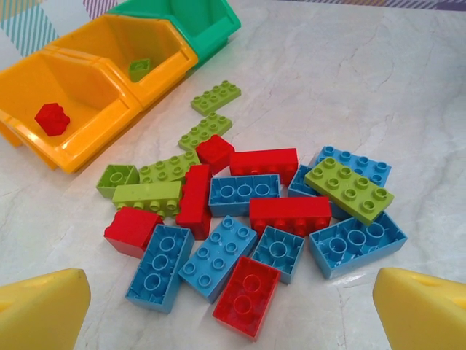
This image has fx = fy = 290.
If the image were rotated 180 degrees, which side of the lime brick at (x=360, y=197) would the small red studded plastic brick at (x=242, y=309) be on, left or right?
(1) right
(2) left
1
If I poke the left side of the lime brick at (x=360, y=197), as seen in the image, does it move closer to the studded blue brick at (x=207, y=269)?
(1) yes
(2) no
2
